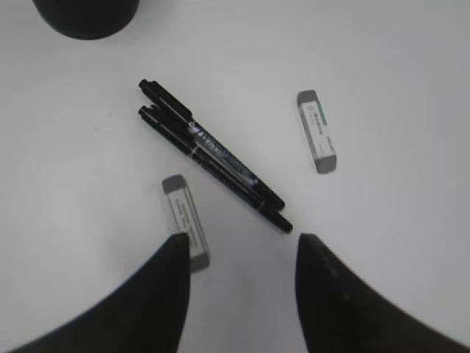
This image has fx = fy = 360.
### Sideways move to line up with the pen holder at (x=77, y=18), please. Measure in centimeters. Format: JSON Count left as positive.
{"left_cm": 11.2}

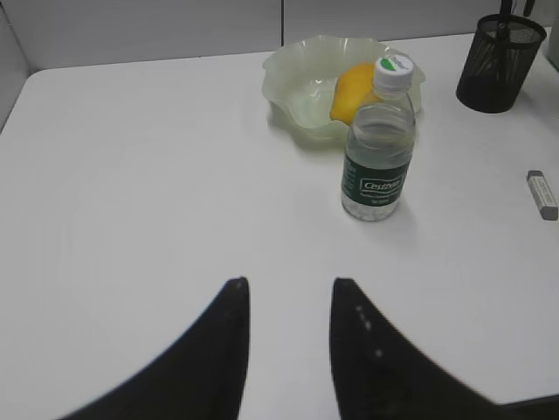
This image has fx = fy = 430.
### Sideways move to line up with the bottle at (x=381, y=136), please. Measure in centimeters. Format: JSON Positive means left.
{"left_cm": -8.4}

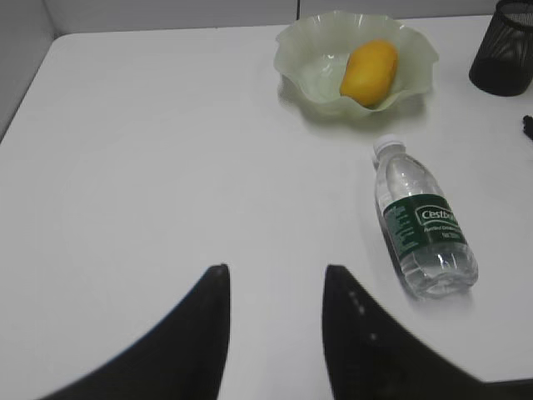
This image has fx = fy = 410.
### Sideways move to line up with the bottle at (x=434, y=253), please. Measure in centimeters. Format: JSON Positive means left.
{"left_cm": -13.4}

